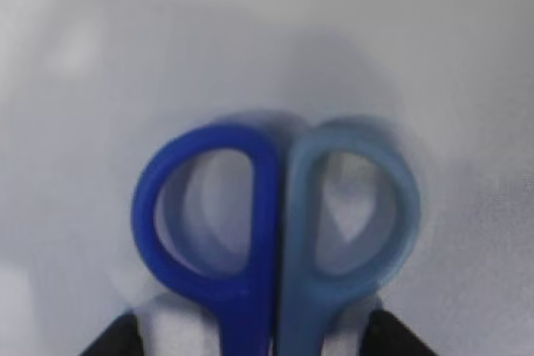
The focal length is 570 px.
In the wrist camera view, aligning the jaws with the blue scissors takes a move of 0.005 m to the right and 0.009 m up.
The estimated depth of the blue scissors from the camera is 0.113 m.
